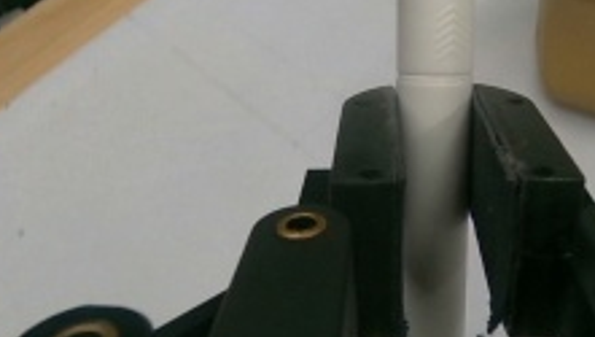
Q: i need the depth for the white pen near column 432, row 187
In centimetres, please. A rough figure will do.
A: ~10 centimetres
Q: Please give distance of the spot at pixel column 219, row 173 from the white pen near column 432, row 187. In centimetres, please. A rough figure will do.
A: ~18 centimetres
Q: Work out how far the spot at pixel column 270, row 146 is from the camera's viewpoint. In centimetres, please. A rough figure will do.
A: ~27 centimetres
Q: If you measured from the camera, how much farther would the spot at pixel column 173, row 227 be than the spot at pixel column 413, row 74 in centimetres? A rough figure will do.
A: ~17 centimetres
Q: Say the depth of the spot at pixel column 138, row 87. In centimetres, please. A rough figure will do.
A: ~31 centimetres
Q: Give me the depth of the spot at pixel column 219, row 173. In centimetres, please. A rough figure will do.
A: ~27 centimetres
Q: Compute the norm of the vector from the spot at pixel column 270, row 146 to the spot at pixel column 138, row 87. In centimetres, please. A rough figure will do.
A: ~9 centimetres
